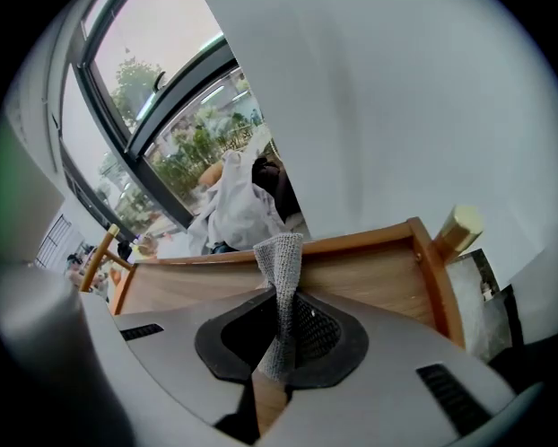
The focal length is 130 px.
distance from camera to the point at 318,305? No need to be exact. 3 in
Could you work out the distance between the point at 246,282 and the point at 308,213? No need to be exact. 8 in
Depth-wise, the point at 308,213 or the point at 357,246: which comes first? the point at 357,246
